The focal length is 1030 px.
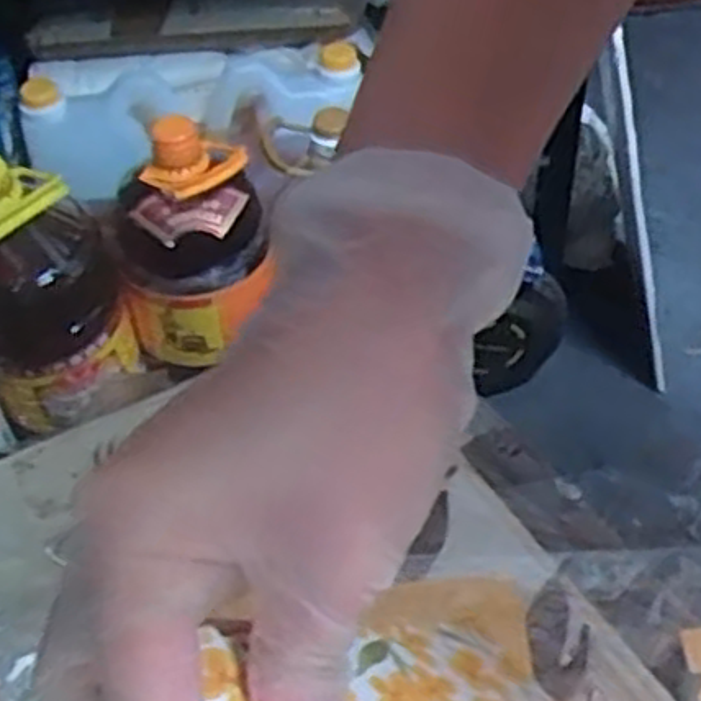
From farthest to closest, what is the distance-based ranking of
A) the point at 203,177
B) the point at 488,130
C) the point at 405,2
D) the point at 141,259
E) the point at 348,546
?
the point at 141,259, the point at 203,177, the point at 405,2, the point at 488,130, the point at 348,546

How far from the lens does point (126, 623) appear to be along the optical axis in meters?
0.185

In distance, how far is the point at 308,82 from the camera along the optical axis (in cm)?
132.6

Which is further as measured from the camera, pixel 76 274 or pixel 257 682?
pixel 76 274

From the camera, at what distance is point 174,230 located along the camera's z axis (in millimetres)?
1120

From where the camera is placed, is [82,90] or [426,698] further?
[82,90]

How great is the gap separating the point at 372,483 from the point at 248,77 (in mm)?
1219

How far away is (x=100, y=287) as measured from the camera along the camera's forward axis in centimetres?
119.7

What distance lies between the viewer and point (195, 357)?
129.0cm

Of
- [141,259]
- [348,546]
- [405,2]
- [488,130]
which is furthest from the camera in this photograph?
[141,259]

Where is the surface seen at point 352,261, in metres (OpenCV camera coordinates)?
(0.000, -0.018, 0.211)

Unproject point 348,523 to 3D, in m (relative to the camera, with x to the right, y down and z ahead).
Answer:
(0.000, 0.033, 0.196)

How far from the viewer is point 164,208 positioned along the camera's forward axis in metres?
1.146

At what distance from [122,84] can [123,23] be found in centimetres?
10.8

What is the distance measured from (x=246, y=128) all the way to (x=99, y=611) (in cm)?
121.6

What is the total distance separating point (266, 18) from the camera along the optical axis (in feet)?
4.604

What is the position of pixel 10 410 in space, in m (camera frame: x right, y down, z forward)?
(-0.411, 0.073, 1.247)

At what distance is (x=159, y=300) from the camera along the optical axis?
1.185 m

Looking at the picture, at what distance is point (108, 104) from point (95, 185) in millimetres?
131

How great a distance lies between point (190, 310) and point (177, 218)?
0.414ft

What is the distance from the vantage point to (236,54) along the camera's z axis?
53.25 inches

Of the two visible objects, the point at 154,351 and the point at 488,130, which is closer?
the point at 488,130

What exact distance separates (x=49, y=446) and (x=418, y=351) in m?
0.406
